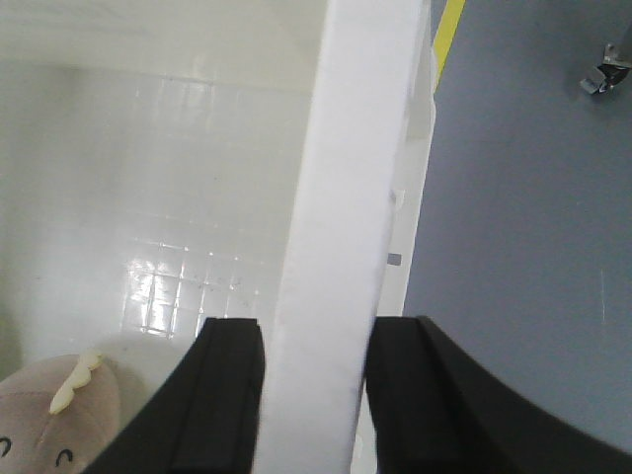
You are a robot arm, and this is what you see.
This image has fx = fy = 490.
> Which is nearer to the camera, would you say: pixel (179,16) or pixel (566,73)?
Pixel (179,16).
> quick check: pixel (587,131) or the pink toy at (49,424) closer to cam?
The pink toy at (49,424).
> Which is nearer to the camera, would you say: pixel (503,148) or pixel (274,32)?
Pixel (274,32).
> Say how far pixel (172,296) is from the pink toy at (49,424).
0.102 meters.
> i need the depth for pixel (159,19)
0.251 meters.
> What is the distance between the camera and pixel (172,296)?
0.335 meters.
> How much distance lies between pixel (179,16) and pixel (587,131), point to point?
1.213 meters.
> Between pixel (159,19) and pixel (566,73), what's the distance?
1.240 meters.
